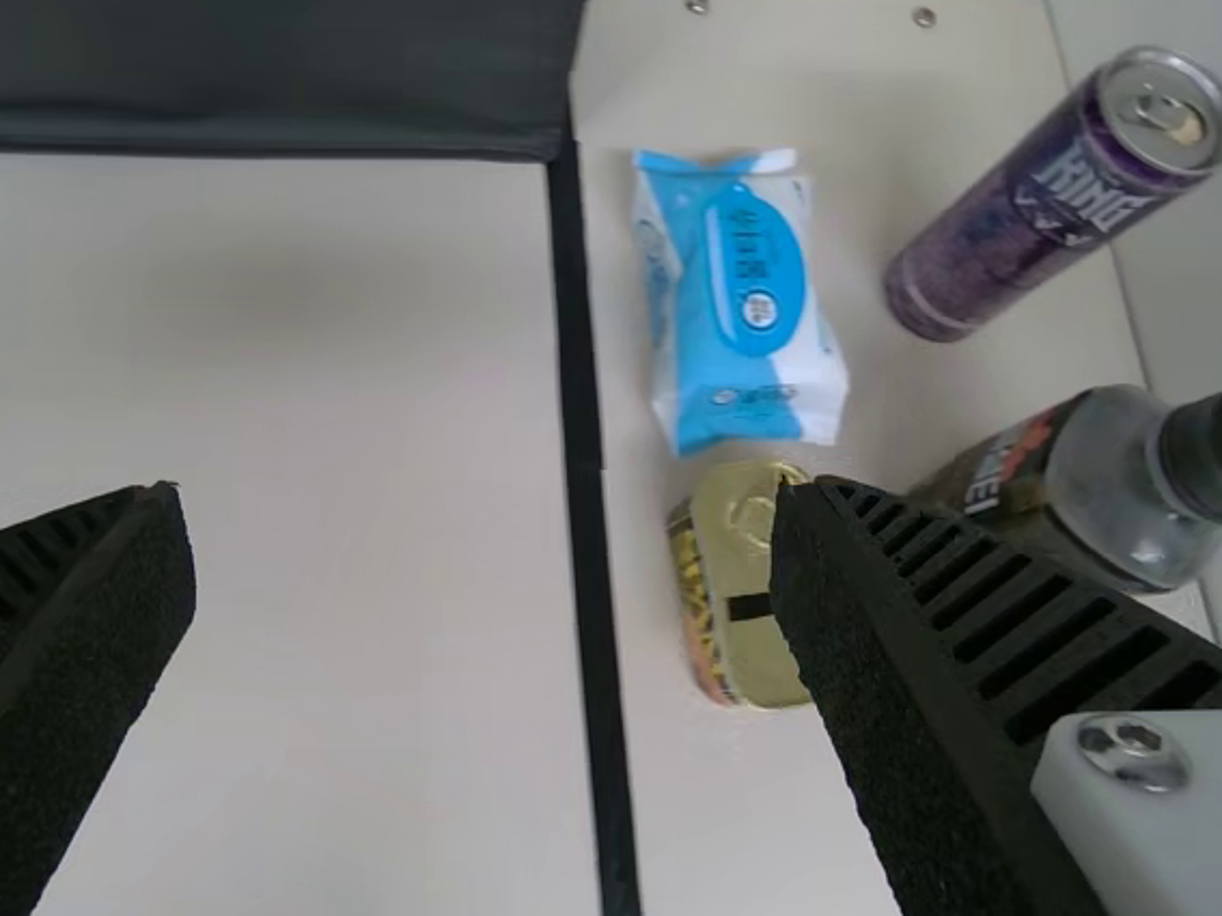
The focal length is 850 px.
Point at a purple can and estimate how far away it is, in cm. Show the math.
Pixel: (1026, 216)
Opposite edges: (1022, 144), (1092, 253)
Span in the image = √((1092 − 1022)² + (253 − 144)²) = 130 px
Real span ≈ 5.3 cm
Depth = focal length × real span / span in the image = 850 × 5.3 / 130 = 34.7 cm
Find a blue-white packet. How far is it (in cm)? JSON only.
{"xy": [740, 300], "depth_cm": 37.0}
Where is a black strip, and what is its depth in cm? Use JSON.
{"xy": [585, 559], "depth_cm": 38.9}
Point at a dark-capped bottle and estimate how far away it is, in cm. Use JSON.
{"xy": [1080, 483], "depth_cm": 28.9}
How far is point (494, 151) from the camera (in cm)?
43.2
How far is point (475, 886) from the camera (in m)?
0.345
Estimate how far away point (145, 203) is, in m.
0.409
